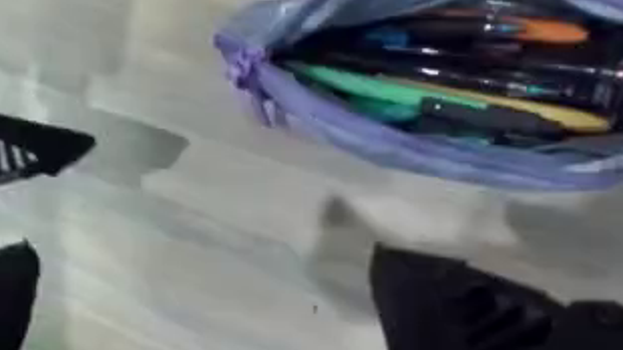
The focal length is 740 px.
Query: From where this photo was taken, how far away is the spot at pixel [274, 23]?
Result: Close to 372 millimeters.
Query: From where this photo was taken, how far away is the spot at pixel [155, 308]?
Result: Close to 471 millimeters.
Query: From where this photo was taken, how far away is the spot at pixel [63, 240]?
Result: Close to 491 millimeters.
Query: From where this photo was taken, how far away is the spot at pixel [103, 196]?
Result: Close to 481 millimeters.
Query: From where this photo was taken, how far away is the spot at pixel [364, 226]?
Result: Close to 430 millimeters.
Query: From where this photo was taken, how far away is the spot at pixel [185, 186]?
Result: Close to 463 millimeters.
